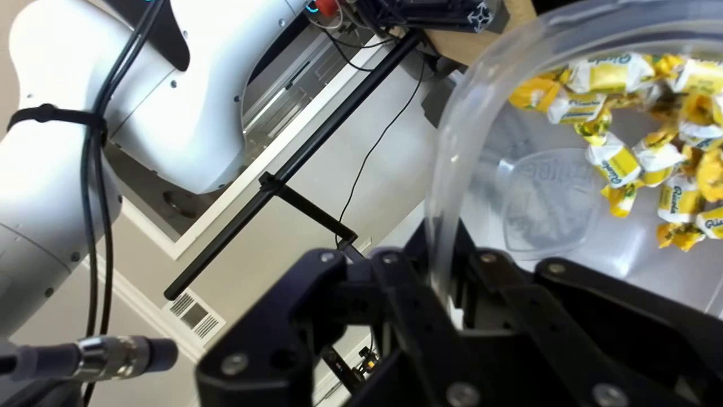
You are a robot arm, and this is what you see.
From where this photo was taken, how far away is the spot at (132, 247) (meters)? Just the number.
2.40
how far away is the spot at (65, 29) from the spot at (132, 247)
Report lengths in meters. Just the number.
2.26
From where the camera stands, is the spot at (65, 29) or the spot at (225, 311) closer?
spot at (65, 29)
